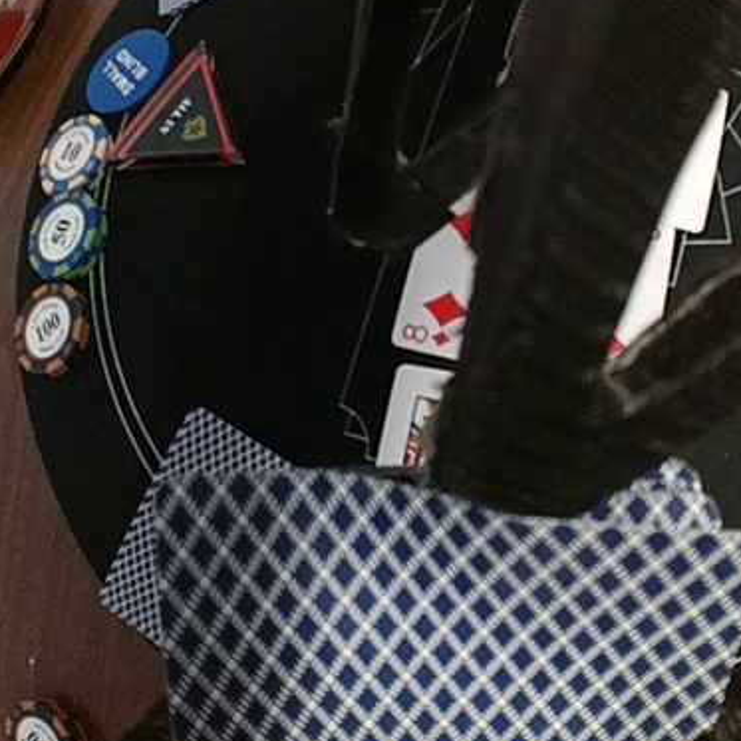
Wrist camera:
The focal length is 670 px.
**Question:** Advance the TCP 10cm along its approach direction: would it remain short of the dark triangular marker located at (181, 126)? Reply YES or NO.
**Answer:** YES

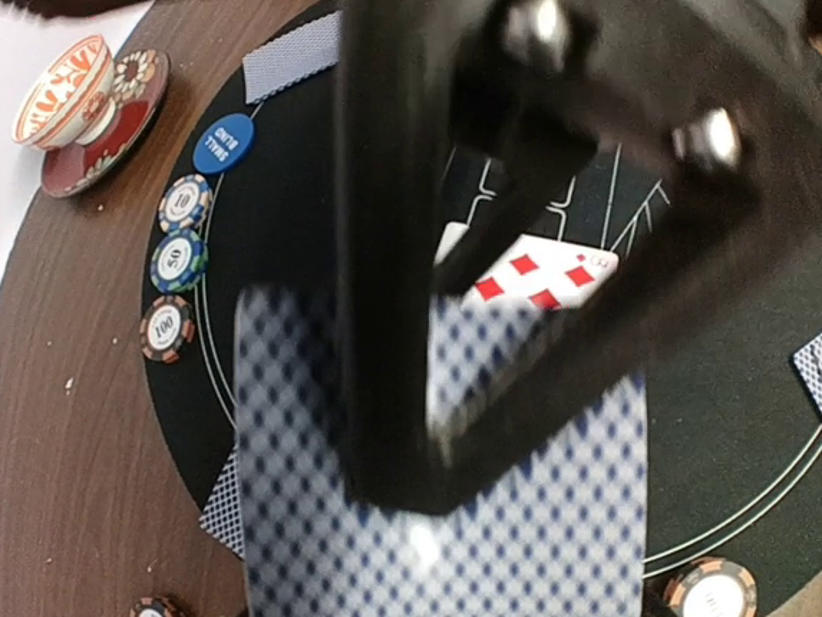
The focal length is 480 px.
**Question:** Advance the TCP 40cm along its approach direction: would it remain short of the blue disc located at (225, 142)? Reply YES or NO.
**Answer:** NO

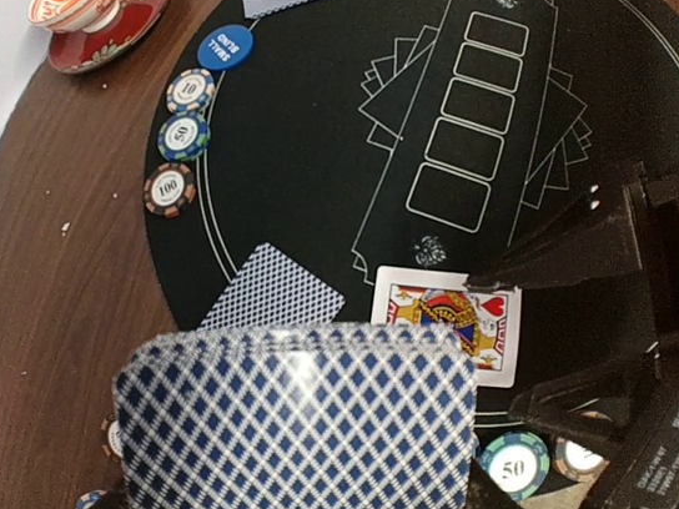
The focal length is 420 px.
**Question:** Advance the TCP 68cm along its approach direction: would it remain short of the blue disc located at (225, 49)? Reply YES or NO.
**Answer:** NO

